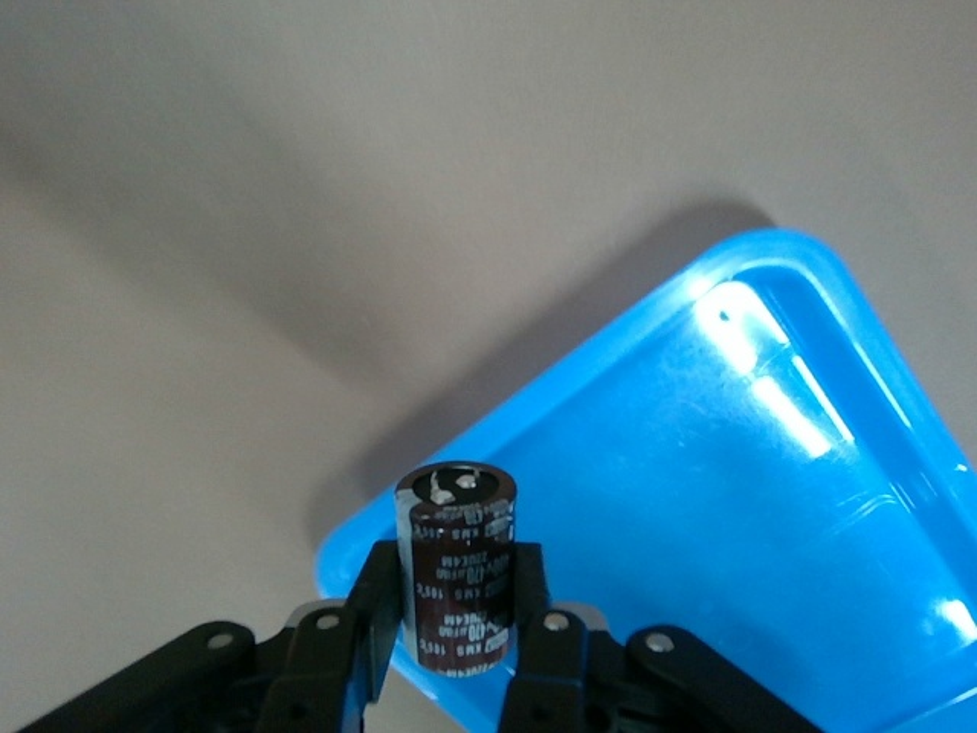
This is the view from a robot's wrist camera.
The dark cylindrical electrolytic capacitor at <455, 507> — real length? 5.3 centimetres.
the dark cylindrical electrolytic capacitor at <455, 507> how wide 2.6 centimetres.
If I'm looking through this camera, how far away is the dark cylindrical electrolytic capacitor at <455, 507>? 13.7 centimetres.
